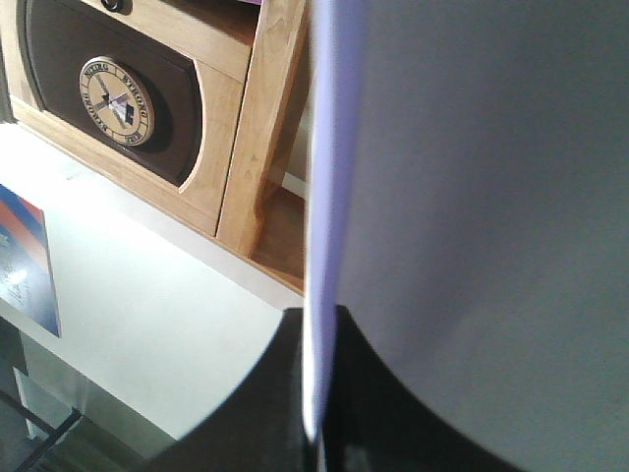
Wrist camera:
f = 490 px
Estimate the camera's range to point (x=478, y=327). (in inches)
It's 15.8 in away.
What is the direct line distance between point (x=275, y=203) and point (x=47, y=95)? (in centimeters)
Best guess: 47.0 cm.
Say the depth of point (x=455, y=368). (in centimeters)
That's 43.2 cm.
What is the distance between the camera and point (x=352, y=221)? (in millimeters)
Roughly 337 mm.
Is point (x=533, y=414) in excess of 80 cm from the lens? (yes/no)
No
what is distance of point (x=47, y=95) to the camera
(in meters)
Its depth is about 0.910 m.
